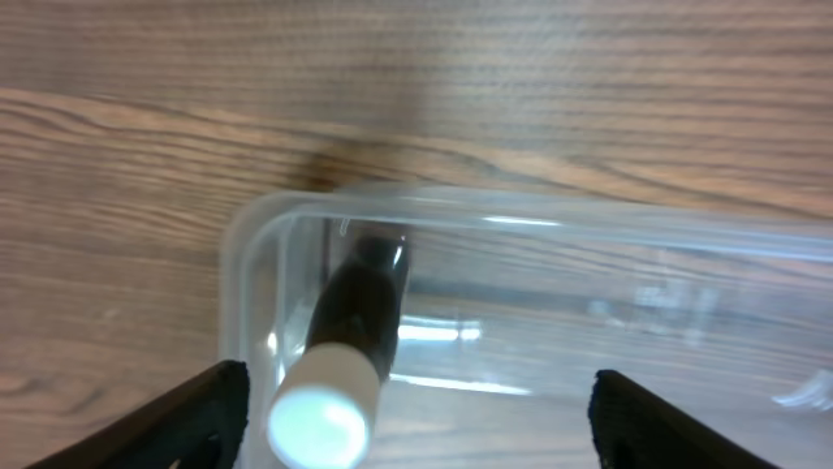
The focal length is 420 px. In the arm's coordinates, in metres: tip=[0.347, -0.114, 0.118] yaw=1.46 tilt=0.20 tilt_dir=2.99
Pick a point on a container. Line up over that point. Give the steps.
Container: pixel (565, 287)
Where the gripper would land: (415, 239)
Gap right in the picture ~ 0.080 m
Gap up in the picture ~ -0.026 m
Picture right, in the arm's axes = (cos(yaw), sin(yaw)) = (cos(1.46), sin(1.46)) = (0.111, 0.994)
Picture up, in the arm's axes = (-sin(yaw), cos(yaw)) = (-0.994, 0.111)
Move = gap right * picture right + gap up * picture up = 0.080 * (0.111, 0.994) + (-0.026) * (-0.994, 0.111) = (0.035, 0.077) m
New position = tip + move = (0.347, -0.114) + (0.035, 0.077) = (0.382, -0.037) m
Length of the move = sqrt(0.035**2 + 0.077**2) = 0.085 m
Lined up to begin with (within 0.02 m)? 0.085 >= 0.02, so no
